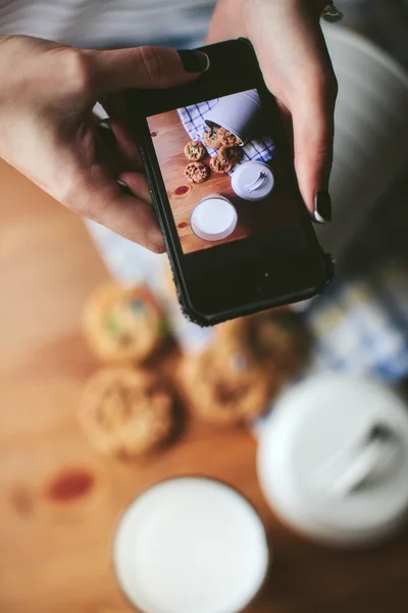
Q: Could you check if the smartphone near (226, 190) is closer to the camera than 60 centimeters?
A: Yes.
